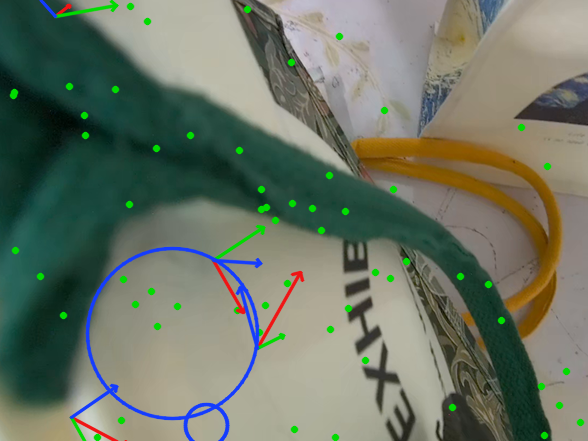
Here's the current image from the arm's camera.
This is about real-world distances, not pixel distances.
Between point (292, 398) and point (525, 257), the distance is 313 millimeters.
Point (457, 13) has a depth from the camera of 298 millimeters.
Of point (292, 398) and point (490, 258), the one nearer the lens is point (292, 398).
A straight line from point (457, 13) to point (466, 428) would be 329 millimeters long.
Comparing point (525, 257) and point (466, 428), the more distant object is point (525, 257).
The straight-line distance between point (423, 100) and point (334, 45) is 106 millimeters.
